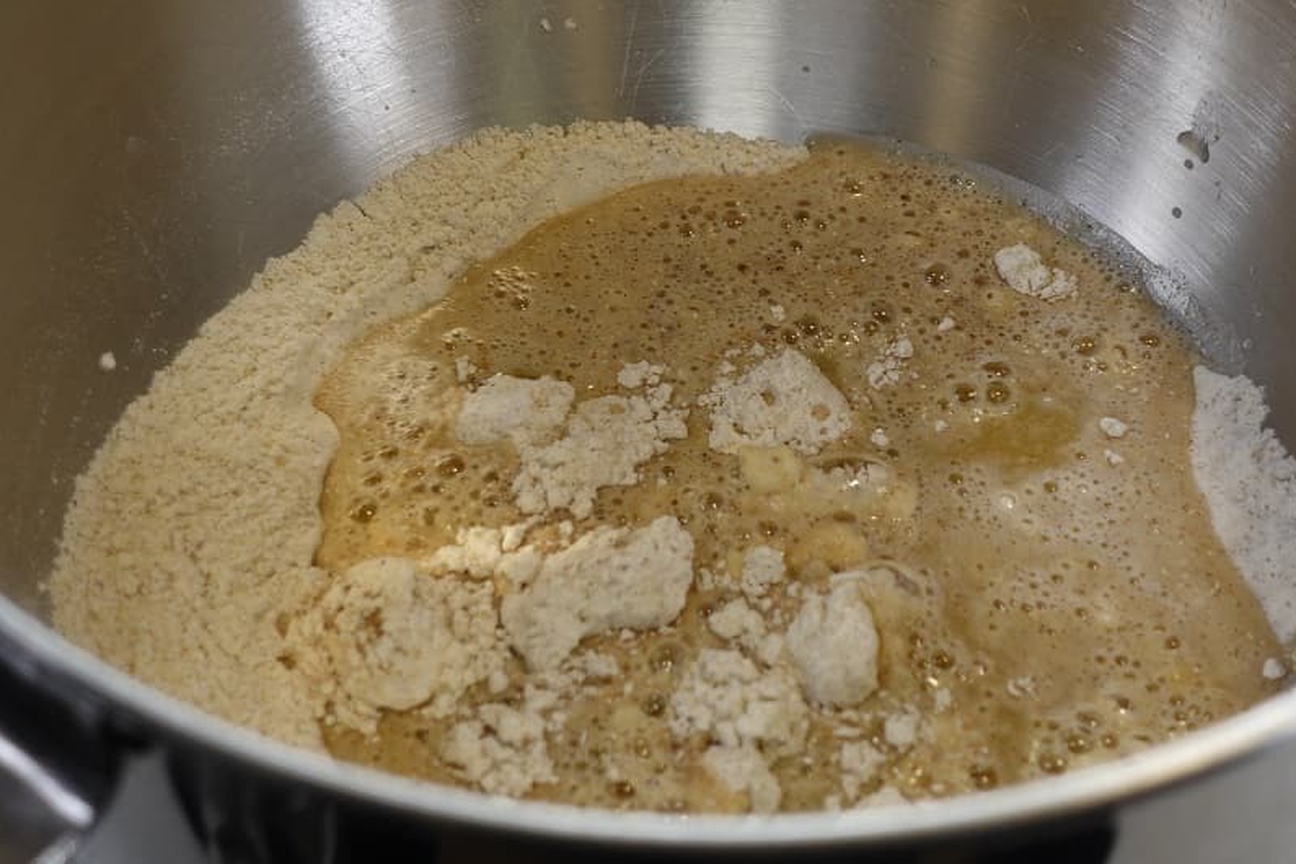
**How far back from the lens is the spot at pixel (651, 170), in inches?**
16.9

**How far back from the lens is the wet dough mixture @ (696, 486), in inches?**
15.3

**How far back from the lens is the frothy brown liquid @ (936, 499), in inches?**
15.3

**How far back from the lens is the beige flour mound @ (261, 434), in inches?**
15.4

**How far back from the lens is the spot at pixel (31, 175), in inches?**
14.8

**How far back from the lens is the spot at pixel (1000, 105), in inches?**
16.9

